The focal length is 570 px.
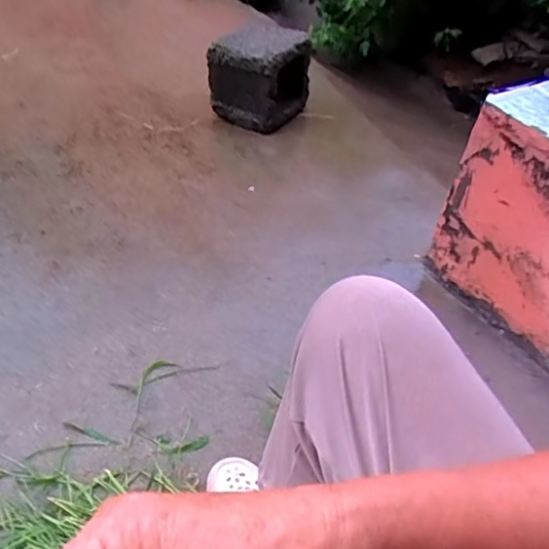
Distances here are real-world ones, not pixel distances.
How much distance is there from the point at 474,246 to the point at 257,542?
2.904 feet

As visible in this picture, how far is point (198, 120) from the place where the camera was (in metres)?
1.598

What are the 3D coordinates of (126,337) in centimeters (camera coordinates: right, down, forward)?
(-24.4, 10.3, 93.6)

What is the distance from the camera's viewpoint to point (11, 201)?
1238 millimetres

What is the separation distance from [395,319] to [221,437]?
1.589 ft

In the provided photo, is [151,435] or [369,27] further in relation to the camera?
[369,27]

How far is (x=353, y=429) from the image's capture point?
0.371 meters

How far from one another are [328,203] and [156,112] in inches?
24.56

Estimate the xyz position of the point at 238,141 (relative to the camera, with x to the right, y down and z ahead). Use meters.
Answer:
(-0.095, -0.356, 1.524)

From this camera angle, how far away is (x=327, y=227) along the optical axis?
1243 millimetres

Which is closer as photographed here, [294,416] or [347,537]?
[347,537]

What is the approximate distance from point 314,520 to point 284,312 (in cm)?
81.8

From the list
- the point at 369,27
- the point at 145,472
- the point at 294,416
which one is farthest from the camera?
the point at 369,27

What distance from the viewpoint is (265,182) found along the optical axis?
134.9cm

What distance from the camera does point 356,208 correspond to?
1.353 m

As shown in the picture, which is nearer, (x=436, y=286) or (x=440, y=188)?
(x=436, y=286)

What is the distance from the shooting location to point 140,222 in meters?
1.204

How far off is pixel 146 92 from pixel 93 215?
0.669m

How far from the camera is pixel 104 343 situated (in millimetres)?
924

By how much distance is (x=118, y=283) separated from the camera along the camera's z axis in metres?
1.037

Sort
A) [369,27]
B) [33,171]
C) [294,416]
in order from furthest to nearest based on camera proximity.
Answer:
[369,27] → [33,171] → [294,416]

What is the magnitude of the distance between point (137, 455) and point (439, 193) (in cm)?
102.2

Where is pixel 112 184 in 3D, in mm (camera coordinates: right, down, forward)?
(-372, -207, 1308)
